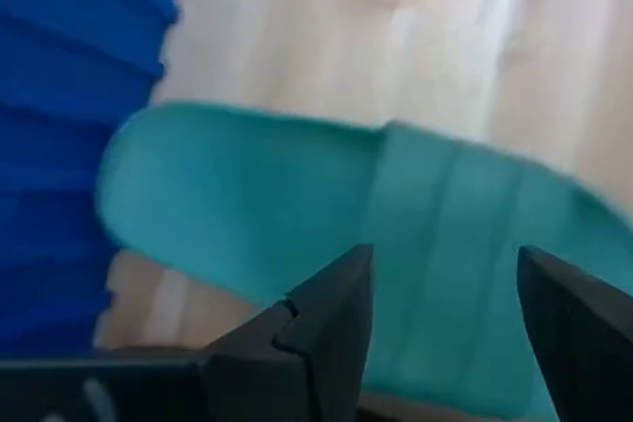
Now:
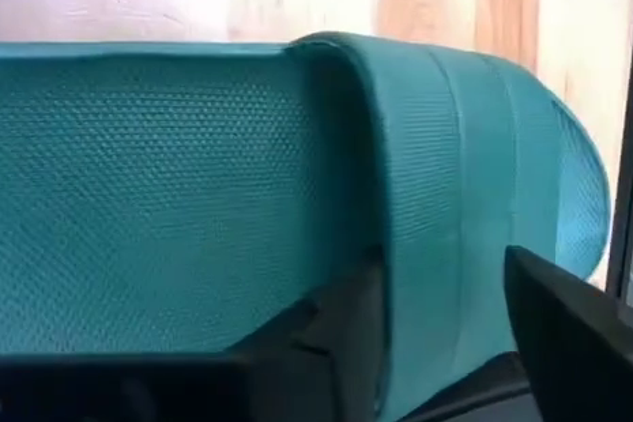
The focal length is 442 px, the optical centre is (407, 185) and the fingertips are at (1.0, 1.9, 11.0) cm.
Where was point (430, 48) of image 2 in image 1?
[464, 145]
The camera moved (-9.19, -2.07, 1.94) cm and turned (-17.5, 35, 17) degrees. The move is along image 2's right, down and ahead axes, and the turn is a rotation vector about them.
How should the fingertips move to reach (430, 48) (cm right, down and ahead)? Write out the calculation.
Same point in image 1: (464, 145)
Lens distortion: small
With the camera's turn undone = (464, 145) rotated by (17.5, -35, -17) degrees = (126, 10)
Parallax in x = 126 - 430 = -304 px
Pixels from centre = 126 - 407 = -281 px
Depth = (focal length * move right - pixels from centre * move ahead) / parallax = (442 * (-9.19) - (-281) * 1.94) / (-304) = (-4061.98 - (-545.14)) / (-304) = -3516.84 / (-304) = 11.6 cm
Right of the camera = (x - centre x) * depth / focal length = (430 - 407) * 11.6 / 442 = 0.6 cm
Down from the camera = (y - centre y) * depth / focal length = (48 - 185) * 11.6 / 442 = -3.6 cm
From the fingertips = (right, down, depth) - fingertips = (0.6, -3.6, 11.6) - (1.0, 1.9, 11.0) = (-0.4, -5.5, 0.6) cm
If I closed now, would that point be between the fingertips? no
